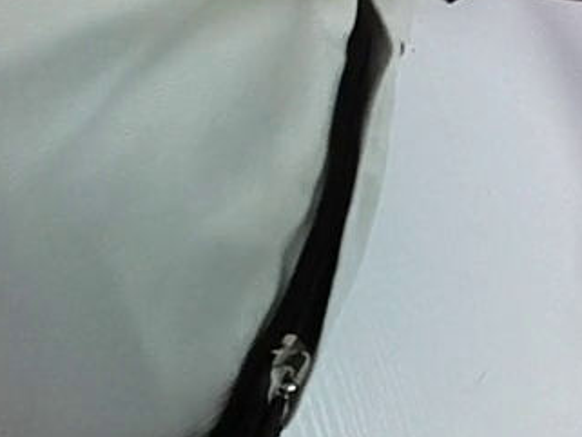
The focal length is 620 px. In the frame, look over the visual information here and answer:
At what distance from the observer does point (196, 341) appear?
0.206m

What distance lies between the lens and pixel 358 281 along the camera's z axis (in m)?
0.258

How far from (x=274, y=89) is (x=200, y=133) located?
3.0 centimetres

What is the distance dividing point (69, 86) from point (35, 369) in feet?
0.316

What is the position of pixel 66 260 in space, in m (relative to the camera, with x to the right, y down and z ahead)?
(-0.074, 0.014, 0.195)

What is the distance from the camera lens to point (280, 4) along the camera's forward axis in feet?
0.700

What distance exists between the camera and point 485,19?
32.6 centimetres

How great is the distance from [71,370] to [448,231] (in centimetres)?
18.0

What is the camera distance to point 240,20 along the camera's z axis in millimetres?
213

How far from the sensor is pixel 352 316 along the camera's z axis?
254 millimetres

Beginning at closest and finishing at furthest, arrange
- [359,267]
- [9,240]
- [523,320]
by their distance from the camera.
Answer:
[9,240] < [359,267] < [523,320]

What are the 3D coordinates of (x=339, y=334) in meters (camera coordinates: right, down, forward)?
(0.020, 0.047, 0.250)

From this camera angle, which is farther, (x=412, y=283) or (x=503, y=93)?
(x=503, y=93)

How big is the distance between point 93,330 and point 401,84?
180 mm

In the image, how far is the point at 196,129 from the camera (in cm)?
21.0

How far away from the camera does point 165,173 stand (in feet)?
0.684

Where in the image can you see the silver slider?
(287,372)

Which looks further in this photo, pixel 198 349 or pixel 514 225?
pixel 514 225
